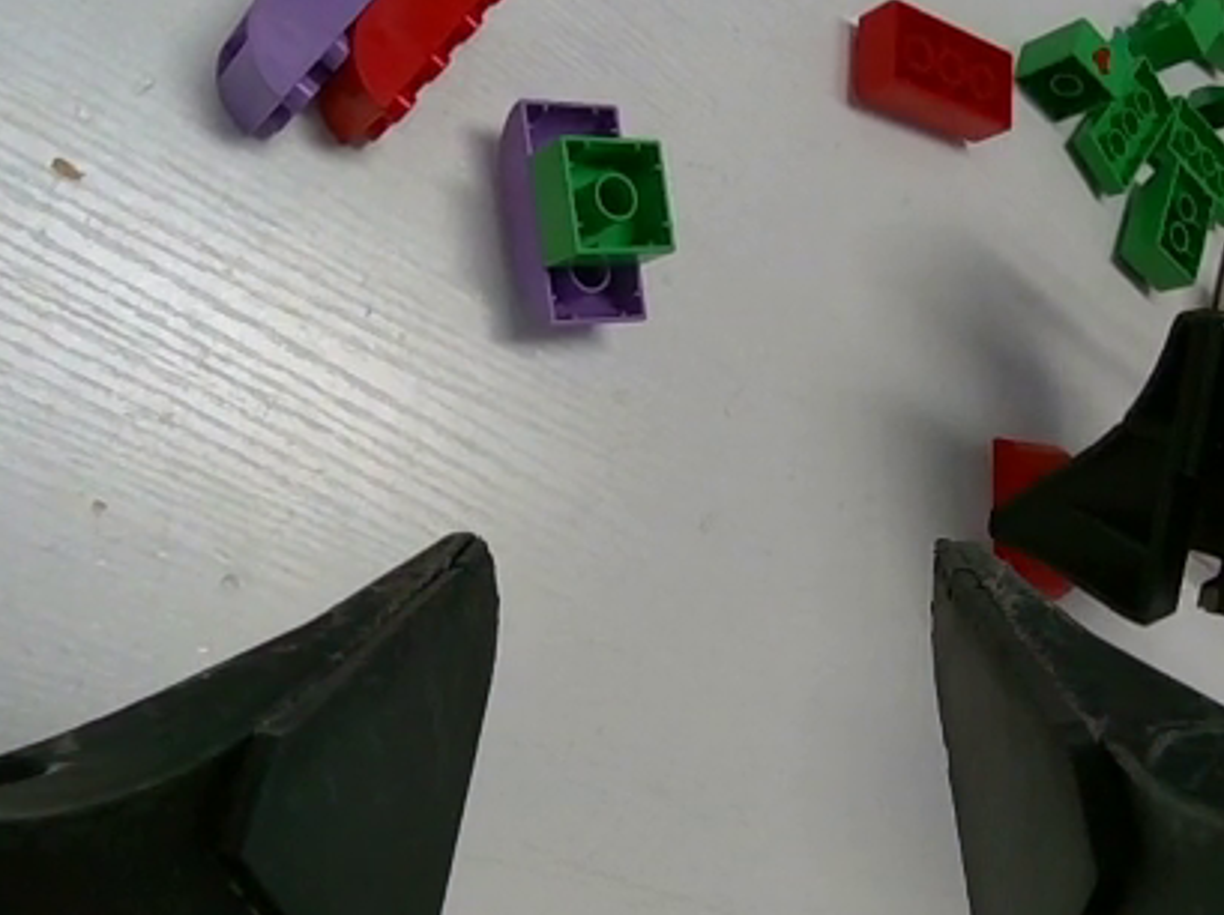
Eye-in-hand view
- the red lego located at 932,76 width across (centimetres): 3.7
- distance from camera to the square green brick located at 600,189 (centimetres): 32.5
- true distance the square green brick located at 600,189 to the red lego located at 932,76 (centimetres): 16.0
